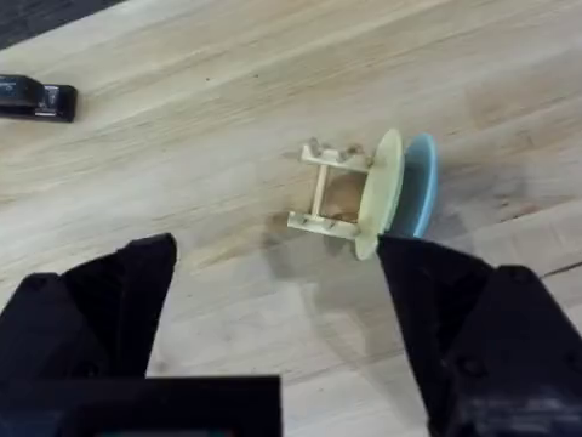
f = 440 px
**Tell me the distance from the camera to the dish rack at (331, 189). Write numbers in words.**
eighteen inches

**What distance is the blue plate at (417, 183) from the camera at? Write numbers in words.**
fourteen inches

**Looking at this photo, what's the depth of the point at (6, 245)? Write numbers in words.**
nineteen inches

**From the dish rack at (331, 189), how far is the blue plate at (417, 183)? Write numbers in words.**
five inches

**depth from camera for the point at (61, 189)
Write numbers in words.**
nineteen inches

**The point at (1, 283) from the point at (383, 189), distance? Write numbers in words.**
seventeen inches

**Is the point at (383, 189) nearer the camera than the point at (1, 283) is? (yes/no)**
yes

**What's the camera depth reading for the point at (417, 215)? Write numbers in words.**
thirteen inches

